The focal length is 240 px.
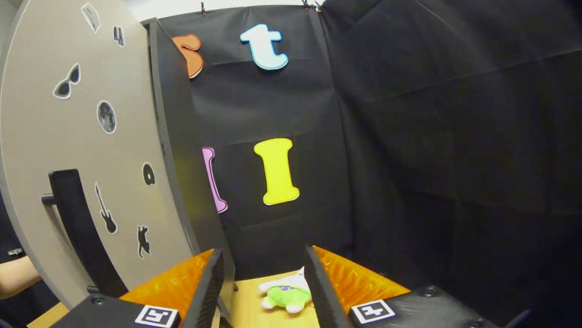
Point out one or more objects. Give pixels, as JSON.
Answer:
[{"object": "cabinet door", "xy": [79, 152]}]

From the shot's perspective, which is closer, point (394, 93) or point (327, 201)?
point (394, 93)

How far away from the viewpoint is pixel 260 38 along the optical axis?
0.749ft

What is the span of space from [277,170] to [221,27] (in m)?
0.20

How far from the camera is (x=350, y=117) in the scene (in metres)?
0.25

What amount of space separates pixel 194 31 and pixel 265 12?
0.09m

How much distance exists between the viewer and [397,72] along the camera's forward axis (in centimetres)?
18.0

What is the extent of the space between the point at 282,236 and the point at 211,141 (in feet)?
0.45

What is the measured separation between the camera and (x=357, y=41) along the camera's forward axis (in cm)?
20.7

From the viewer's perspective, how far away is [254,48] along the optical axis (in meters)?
0.23

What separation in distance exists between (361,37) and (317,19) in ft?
0.29

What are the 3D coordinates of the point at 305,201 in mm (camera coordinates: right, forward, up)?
(17, 253, -46)

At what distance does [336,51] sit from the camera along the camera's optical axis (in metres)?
0.24

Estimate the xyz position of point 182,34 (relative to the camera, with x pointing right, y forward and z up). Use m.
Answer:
(-0.118, 0.207, 0.164)

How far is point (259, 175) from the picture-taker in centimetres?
23.7

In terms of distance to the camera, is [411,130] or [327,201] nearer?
[411,130]

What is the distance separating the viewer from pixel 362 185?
0.824ft
